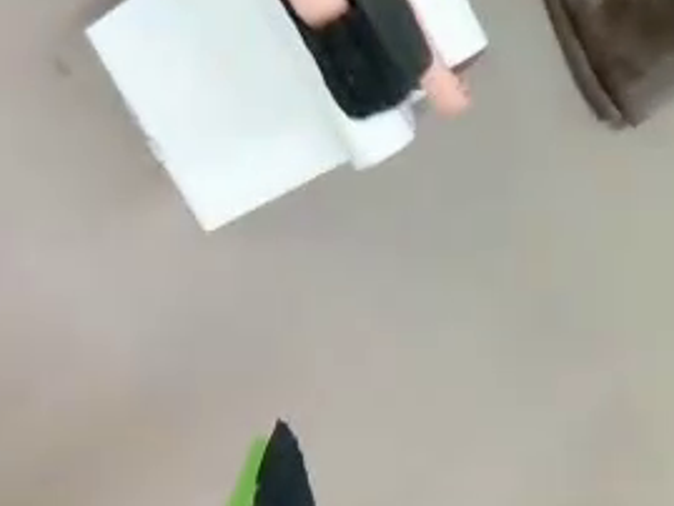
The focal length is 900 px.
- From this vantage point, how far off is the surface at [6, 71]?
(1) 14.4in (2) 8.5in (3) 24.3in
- (1)
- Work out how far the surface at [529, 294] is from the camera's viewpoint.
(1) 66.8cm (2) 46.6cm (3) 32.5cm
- (2)
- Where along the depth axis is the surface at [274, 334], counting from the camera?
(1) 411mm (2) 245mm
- (1)
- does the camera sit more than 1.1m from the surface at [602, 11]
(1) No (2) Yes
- (1)
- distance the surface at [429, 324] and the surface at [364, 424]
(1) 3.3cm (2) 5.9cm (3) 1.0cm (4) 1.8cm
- (2)
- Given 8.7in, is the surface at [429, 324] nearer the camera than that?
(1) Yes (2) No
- (2)
